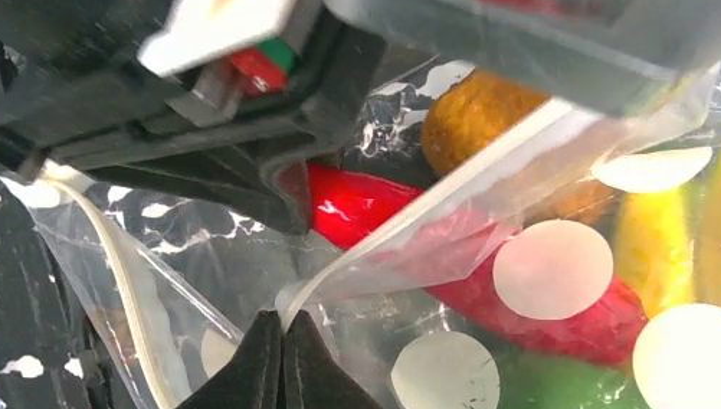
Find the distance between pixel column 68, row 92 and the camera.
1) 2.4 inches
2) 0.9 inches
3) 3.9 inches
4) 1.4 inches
3)
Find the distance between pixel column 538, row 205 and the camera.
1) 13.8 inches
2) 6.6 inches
2)
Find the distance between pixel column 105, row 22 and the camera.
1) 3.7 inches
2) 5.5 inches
1)
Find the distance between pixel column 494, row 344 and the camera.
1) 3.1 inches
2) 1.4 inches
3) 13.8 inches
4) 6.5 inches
4)
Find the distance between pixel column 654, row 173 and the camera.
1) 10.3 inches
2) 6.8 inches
2)
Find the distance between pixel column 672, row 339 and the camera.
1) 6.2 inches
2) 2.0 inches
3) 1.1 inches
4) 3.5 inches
1)
